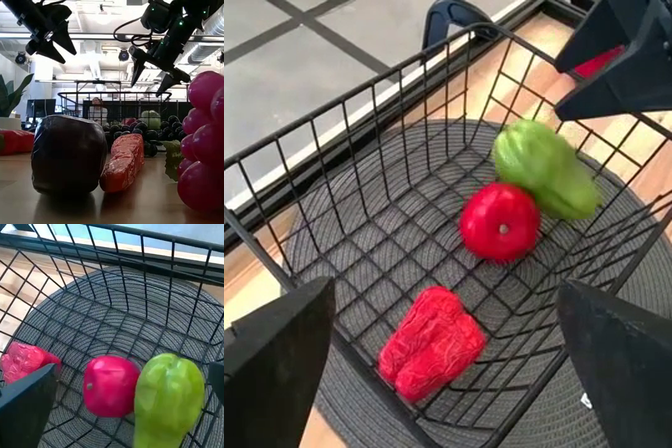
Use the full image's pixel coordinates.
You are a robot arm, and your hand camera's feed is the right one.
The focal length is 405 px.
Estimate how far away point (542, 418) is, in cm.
30.2
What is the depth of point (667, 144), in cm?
47.3
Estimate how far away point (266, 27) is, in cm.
184.7
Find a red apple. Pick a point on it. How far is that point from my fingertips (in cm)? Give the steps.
Where the fingertips would meet: at (455, 298), depth ≈ 11.0 cm
Red apple: at (500, 223), depth ≈ 33.0 cm
Ahead = object depth - fingertip depth = 33.0 - 11.0 = 22.0 cm
Right of the fingertips ≈ 5.7 cm
Down from the fingertips ≈ -2.2 cm
Straight-line distance = sqrt(ahead^2 + right^2 + down^2) = sqrt(22.0^2 + 5.7^2 + (-2.2)^2) = 22.8 cm
